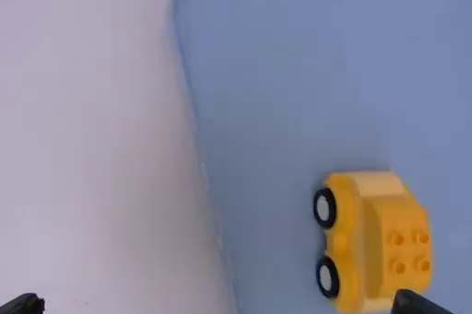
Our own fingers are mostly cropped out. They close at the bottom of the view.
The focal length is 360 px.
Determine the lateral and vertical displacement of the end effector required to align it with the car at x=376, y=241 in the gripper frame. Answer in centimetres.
Right: 9.5 cm, down: 5.4 cm
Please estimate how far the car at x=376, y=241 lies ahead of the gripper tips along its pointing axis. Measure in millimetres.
107 mm
